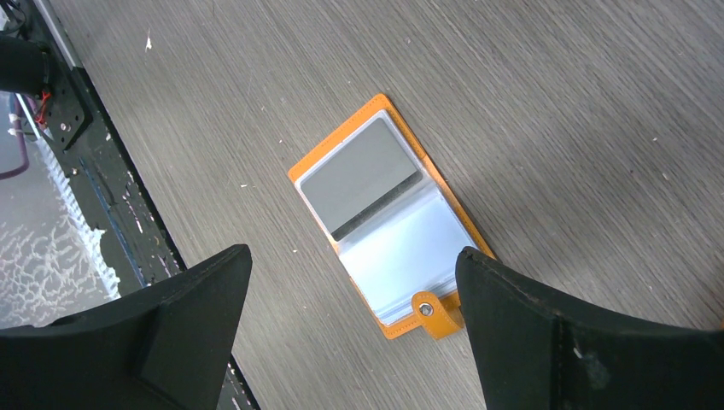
Query: What's the z-distance of the surface at 98,300 from the camera?
Result: Approx. 45 cm
Query: Between the surface at 678,184 and the surface at 440,297, how far is it?
Result: Approx. 15 cm
Query: How far away does the surface at 306,251 sit from the point where this was shot?
Result: Approx. 31 cm
